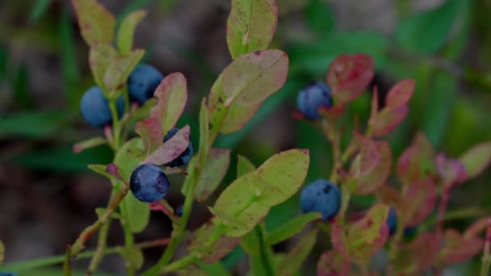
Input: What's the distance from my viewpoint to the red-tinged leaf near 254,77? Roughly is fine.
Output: 17 centimeters
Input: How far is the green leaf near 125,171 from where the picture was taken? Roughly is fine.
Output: 18 centimeters
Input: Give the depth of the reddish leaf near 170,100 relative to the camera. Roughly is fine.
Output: 18 centimeters
